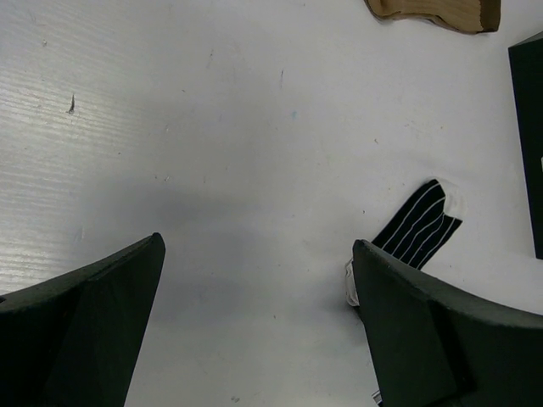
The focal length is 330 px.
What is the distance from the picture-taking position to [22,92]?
20.9 cm

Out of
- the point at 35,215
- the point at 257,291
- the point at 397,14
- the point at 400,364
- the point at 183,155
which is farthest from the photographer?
the point at 397,14

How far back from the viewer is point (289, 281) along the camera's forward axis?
1.055 ft

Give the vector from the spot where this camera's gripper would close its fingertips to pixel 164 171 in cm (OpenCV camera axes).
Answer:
(-7.6, -4.4, 10.6)

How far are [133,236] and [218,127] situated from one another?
108 millimetres

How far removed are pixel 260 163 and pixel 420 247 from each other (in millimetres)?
228

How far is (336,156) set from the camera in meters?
0.328

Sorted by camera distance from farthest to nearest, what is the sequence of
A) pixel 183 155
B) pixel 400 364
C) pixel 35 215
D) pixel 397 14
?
1. pixel 397 14
2. pixel 183 155
3. pixel 35 215
4. pixel 400 364

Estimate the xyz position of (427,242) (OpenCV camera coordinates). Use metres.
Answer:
(0.188, 0.044, 0.395)

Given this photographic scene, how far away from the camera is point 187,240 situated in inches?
10.66

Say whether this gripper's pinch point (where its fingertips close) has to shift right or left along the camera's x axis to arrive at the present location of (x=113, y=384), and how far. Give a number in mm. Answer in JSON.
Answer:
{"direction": "left", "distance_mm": 44}

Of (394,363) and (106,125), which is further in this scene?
(106,125)

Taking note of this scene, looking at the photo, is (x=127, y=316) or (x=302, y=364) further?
(x=302, y=364)

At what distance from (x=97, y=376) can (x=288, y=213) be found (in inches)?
9.08

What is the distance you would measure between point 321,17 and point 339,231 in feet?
0.669

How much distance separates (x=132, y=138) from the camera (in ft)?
0.794

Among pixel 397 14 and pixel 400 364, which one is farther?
pixel 397 14

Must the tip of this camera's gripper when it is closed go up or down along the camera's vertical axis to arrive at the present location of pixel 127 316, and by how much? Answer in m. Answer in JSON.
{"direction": "down", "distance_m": 0.020}

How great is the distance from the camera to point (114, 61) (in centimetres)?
23.0

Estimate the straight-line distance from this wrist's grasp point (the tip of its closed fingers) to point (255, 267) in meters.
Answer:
0.159

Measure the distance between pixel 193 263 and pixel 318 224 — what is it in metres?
0.126

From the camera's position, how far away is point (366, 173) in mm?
349

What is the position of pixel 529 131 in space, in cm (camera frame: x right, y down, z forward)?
(36.5, -10.5, 46.1)

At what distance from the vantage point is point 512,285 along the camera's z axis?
1.686 feet

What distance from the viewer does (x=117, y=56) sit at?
9.09 inches

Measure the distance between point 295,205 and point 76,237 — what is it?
18.1 cm

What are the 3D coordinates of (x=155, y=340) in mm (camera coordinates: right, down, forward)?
(-93, 110, 269)
